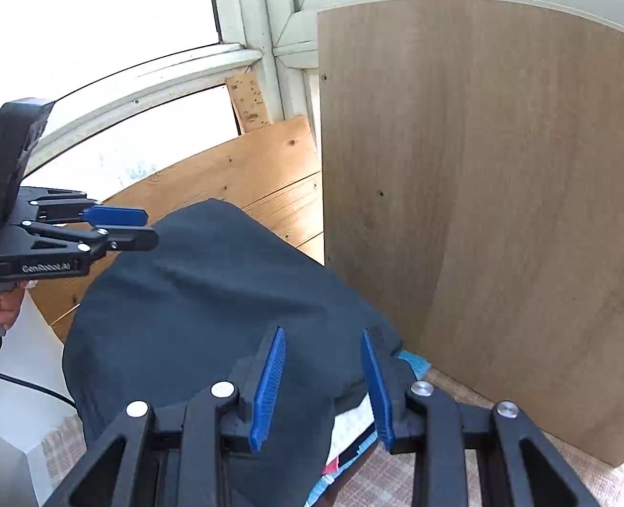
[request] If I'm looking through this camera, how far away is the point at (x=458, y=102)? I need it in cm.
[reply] Approx. 17cm
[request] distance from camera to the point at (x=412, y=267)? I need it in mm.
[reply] Approx. 281mm
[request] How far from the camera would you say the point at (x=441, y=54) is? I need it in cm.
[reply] Approx. 16cm
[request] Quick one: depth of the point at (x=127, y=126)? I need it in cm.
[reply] Approx. 33cm
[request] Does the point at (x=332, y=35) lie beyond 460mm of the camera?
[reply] No
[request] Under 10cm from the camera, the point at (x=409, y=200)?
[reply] No
